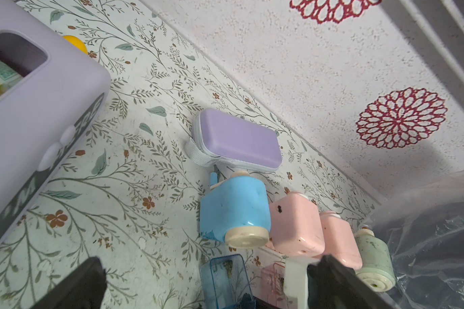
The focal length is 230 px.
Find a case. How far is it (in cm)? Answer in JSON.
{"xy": [239, 139], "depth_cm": 33.7}
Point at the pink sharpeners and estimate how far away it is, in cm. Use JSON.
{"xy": [296, 226], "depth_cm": 28.2}
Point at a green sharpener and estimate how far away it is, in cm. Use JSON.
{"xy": [377, 259], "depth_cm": 33.9}
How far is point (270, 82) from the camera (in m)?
0.539
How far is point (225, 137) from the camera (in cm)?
32.2
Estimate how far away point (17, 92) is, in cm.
14.3
